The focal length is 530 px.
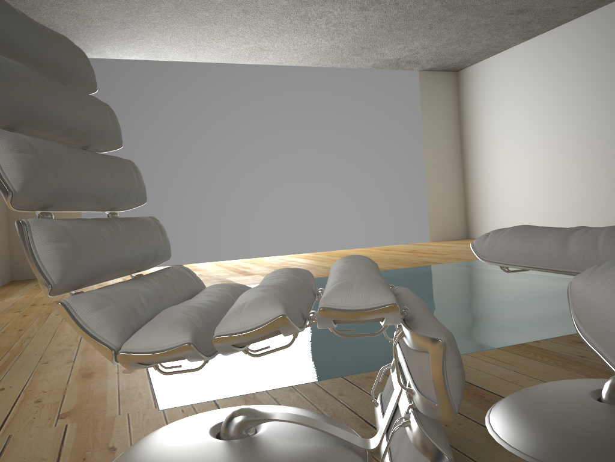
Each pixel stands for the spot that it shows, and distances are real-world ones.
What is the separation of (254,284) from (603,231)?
3245 mm

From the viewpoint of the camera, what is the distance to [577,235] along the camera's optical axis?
3.36 ft

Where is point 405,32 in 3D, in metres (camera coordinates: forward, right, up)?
(5.91, 1.09, 2.03)

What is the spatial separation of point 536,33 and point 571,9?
2.46ft

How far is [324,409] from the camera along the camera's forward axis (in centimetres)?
135

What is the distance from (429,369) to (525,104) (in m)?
6.53

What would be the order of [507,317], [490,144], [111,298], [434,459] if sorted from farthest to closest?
1. [490,144]
2. [507,317]
3. [111,298]
4. [434,459]

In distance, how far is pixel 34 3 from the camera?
14.9ft

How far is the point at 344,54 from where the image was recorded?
259 inches

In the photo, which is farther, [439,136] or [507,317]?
[439,136]

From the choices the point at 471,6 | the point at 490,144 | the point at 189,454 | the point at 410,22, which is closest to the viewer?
the point at 189,454

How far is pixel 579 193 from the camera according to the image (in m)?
5.94

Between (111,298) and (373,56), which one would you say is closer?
(111,298)

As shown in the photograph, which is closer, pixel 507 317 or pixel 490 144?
pixel 507 317

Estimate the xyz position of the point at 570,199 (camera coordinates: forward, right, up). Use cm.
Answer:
(606, 300, 18)

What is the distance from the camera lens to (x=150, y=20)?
5.10 metres

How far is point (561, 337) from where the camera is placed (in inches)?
74.7

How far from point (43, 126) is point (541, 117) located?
6370mm

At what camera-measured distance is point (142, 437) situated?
1250mm

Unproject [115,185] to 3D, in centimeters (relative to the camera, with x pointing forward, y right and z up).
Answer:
(117, -42, 6)

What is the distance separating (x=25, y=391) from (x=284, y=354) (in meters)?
0.84

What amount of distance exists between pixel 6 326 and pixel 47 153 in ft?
7.90

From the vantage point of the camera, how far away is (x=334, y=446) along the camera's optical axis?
1044 mm
